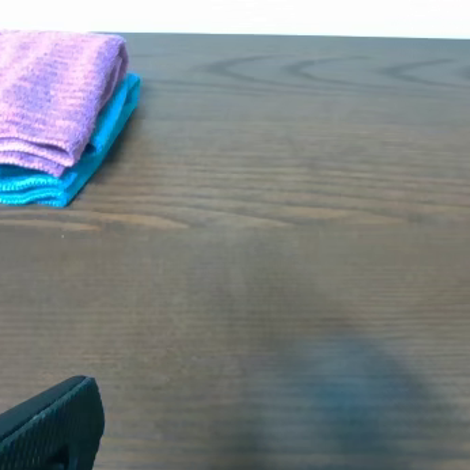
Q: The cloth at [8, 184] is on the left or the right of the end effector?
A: left
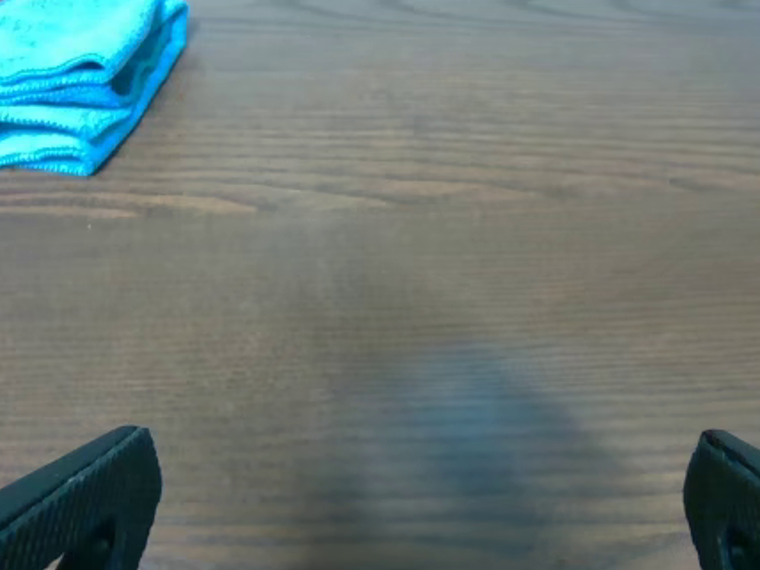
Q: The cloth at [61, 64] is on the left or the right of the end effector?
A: left
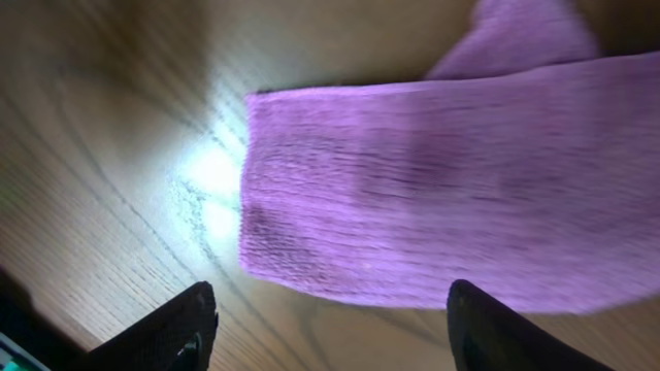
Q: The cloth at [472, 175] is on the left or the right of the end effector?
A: right
